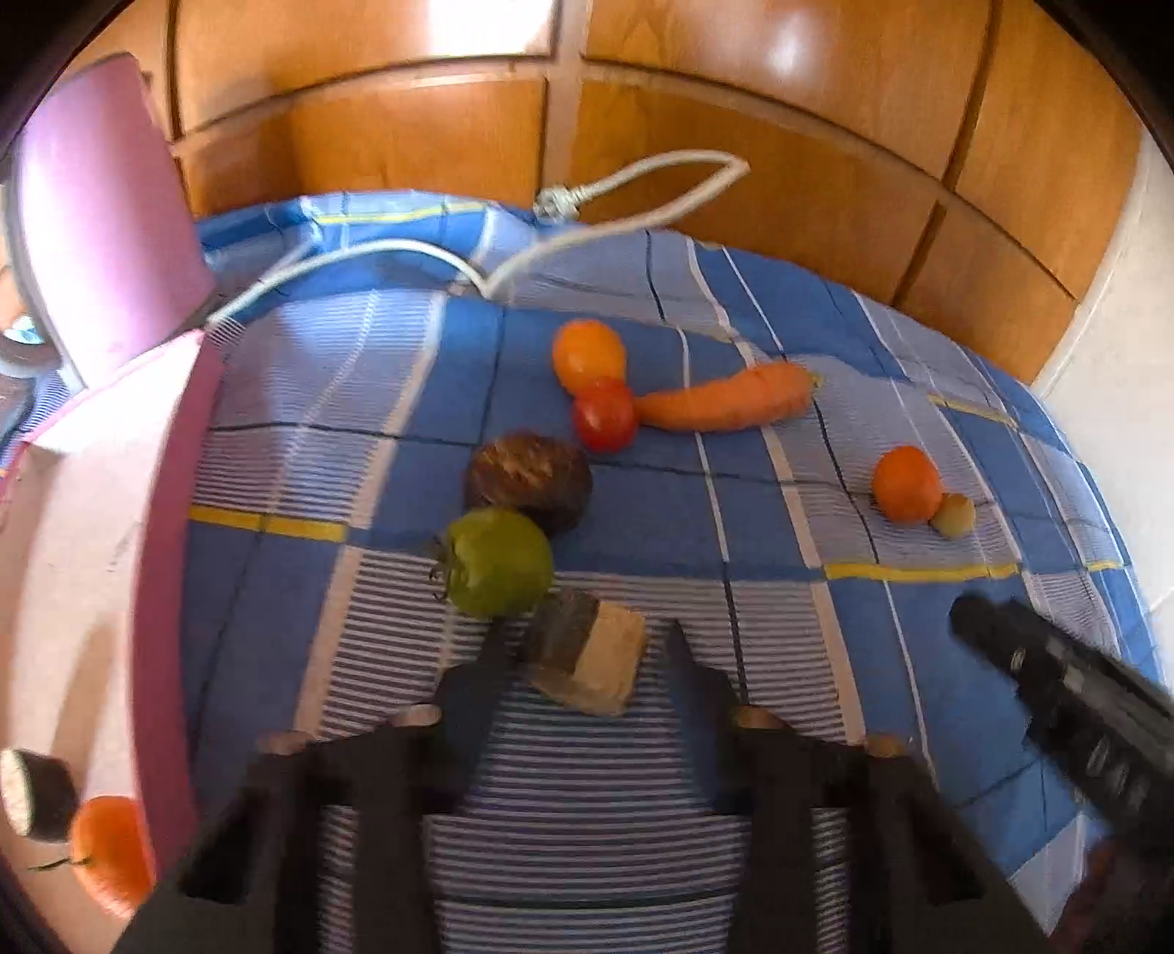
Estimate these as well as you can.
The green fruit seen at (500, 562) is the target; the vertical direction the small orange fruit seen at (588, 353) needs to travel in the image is down.
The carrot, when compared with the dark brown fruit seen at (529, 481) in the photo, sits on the right.
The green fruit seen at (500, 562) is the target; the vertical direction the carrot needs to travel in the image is down.
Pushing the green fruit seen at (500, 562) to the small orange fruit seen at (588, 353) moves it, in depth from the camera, farther
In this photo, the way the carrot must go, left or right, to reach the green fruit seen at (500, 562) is left.
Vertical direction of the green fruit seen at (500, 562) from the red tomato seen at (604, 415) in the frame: down
